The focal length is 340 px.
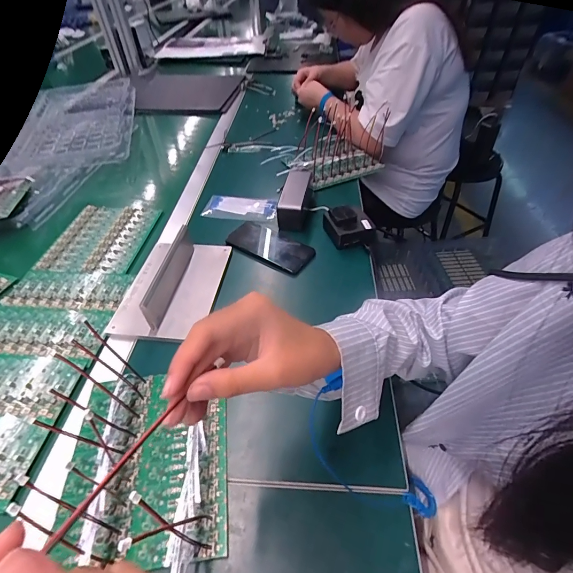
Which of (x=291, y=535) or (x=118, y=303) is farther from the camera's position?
(x=118, y=303)

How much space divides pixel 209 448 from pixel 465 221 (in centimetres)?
150.3

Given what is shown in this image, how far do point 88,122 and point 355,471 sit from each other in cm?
104.0

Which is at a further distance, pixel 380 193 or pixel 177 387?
pixel 380 193

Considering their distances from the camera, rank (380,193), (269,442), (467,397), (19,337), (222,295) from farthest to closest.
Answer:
1. (380,193)
2. (222,295)
3. (19,337)
4. (269,442)
5. (467,397)

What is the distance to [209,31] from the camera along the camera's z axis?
2.022 meters

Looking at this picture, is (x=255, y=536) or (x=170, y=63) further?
(x=170, y=63)

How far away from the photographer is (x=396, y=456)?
360 millimetres

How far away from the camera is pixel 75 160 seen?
785mm

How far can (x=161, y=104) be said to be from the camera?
1.235 meters

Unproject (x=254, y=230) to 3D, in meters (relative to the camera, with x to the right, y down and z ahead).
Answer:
(-0.058, -0.100, 0.618)

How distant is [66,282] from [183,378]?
0.471 metres

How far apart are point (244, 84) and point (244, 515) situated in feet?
3.936

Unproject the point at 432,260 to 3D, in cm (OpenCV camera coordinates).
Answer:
(44.2, -8.0, 104.3)

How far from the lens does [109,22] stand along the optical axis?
3.842 feet

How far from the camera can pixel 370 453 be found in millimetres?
361

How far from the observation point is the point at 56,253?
0.609m

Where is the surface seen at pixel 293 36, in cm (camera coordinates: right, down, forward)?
(3.1, -106.2, 145.8)

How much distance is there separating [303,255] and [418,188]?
587mm

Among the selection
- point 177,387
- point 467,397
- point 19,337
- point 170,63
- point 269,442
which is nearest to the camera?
point 177,387

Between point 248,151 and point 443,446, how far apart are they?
0.729 m

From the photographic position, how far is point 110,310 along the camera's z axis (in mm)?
517

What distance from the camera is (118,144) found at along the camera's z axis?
0.791 meters
